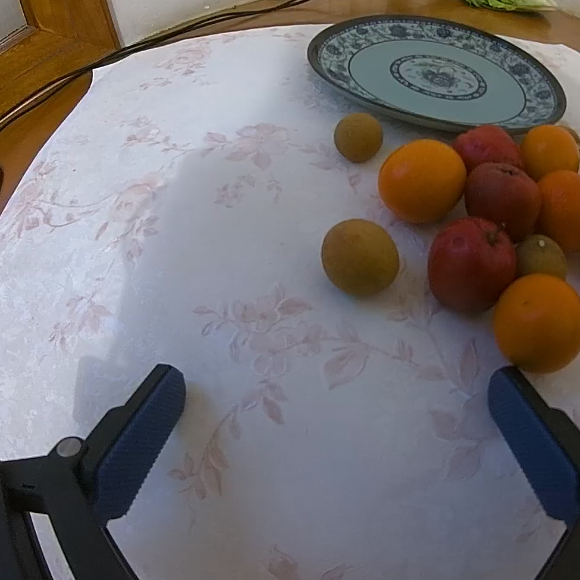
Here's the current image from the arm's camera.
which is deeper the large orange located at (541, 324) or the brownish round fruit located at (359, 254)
brownish round fruit
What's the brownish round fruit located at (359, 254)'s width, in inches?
1
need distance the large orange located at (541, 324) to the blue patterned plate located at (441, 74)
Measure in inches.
8
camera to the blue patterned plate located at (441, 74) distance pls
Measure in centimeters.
22
